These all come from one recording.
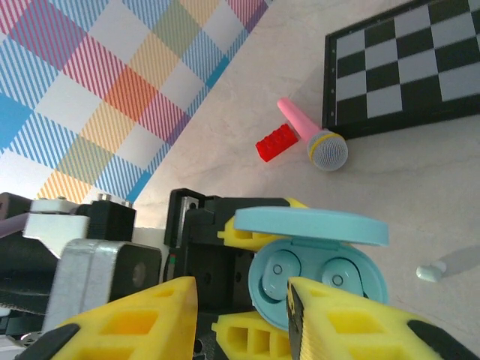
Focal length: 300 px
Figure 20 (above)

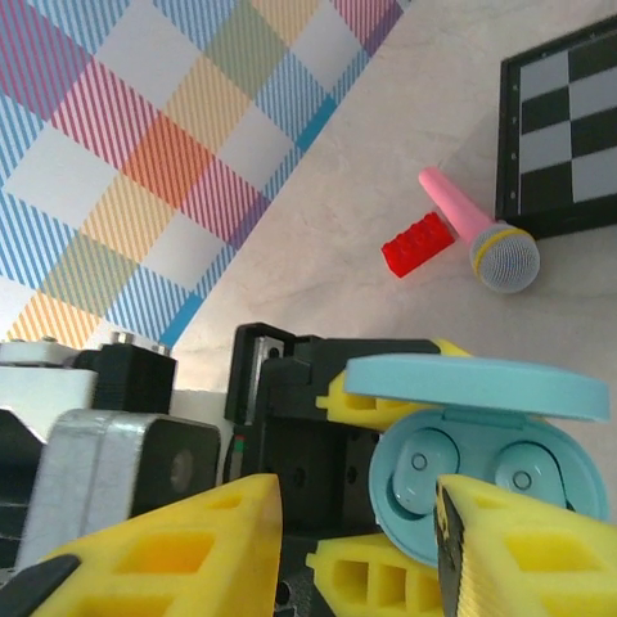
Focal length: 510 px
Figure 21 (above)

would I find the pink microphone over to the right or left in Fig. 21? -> right
